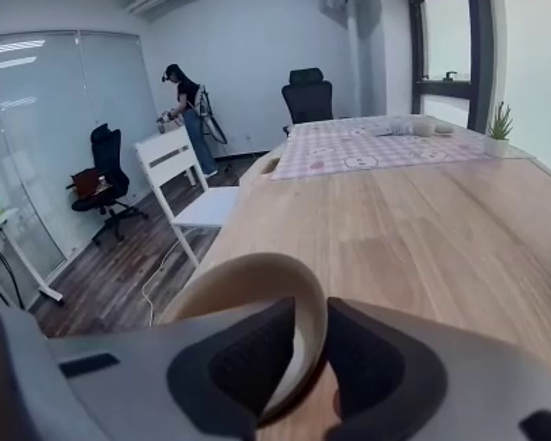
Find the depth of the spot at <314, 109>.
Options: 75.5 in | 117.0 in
75.5 in
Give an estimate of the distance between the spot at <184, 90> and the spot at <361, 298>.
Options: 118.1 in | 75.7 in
118.1 in
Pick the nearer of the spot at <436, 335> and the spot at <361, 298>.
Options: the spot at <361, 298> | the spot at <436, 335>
the spot at <436, 335>
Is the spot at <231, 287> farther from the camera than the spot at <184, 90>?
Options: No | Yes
No
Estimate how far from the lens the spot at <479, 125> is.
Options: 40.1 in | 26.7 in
26.7 in
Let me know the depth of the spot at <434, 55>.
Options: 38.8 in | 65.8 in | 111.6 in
38.8 in
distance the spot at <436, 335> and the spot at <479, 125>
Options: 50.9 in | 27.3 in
50.9 in
